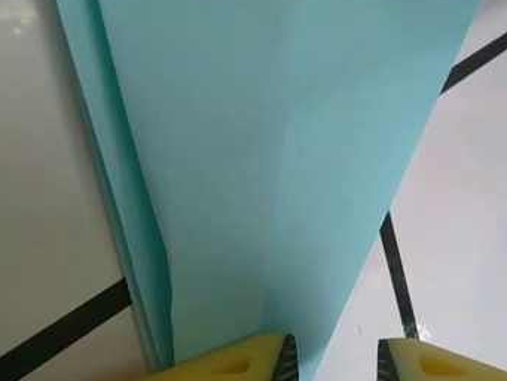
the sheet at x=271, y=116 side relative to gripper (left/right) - left
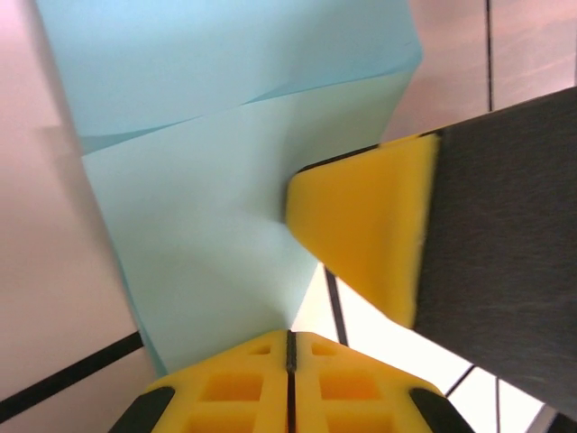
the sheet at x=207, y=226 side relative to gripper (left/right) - left
